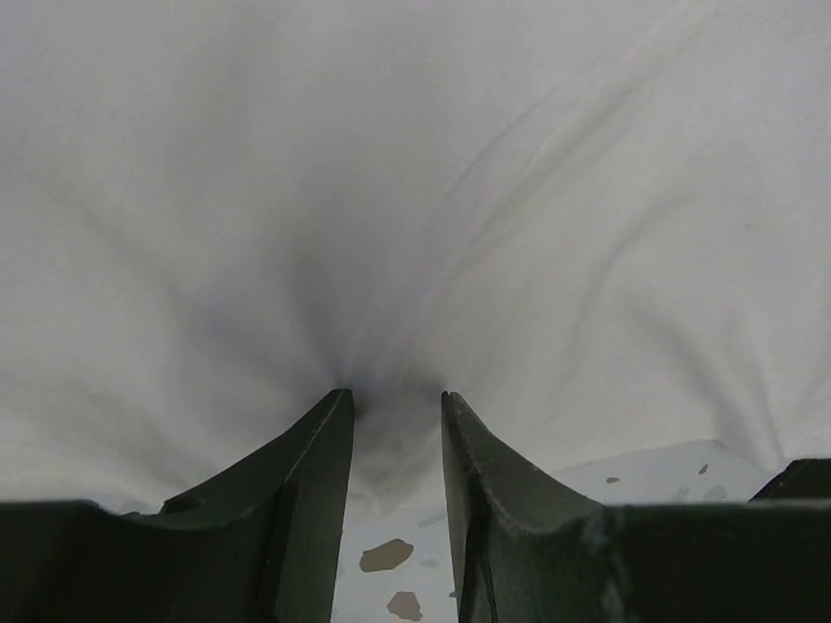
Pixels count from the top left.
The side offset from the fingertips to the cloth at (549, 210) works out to forty-two millimetres right.
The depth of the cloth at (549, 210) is one hundred thirty-four millimetres.
